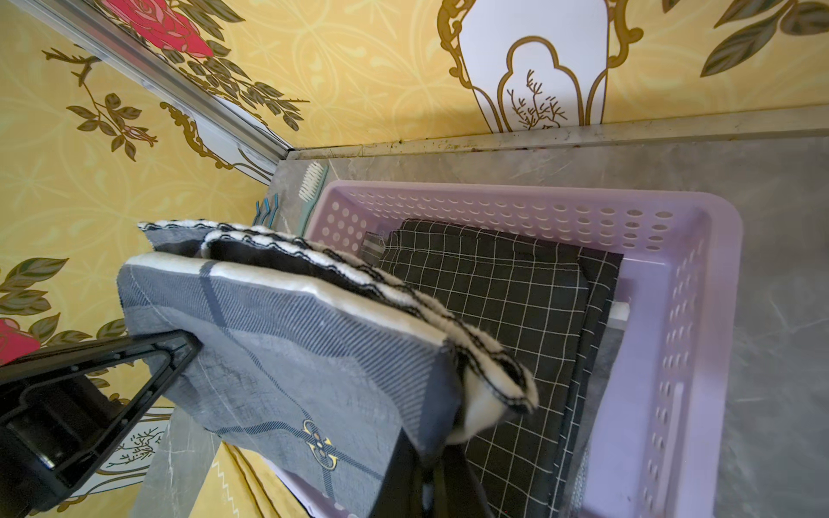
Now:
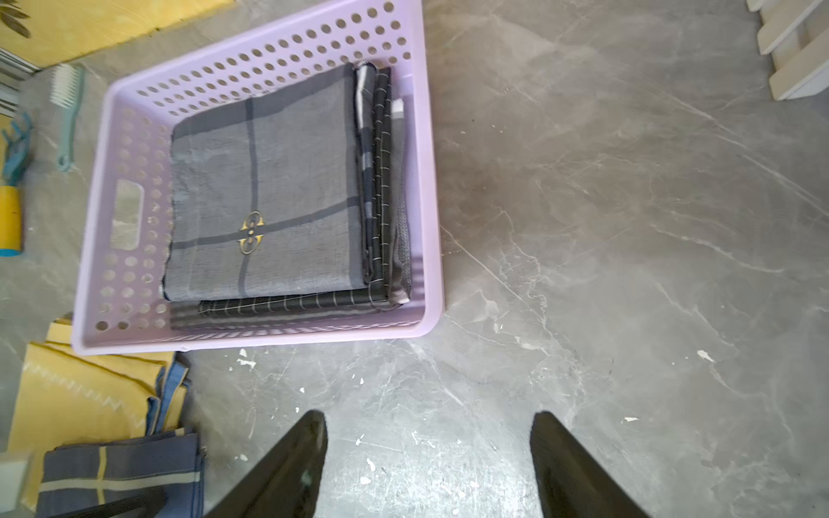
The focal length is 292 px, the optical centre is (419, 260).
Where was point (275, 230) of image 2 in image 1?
out of view
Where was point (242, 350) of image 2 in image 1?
out of view
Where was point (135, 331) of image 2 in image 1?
out of view
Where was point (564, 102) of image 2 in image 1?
out of view
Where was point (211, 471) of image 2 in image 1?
out of view
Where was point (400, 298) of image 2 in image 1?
out of view
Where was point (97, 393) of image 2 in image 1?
out of view
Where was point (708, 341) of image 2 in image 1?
out of view
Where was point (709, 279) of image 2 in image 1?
out of view
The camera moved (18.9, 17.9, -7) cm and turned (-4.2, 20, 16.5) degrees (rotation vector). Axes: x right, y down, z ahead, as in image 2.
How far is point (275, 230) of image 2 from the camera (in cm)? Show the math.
Same point in image 1: out of view, so can't triangulate
Estimated depth ≈ 25.9 cm
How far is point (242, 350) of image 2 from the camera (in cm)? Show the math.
Same point in image 1: out of view, so can't triangulate
Estimated depth ≈ 31.4 cm
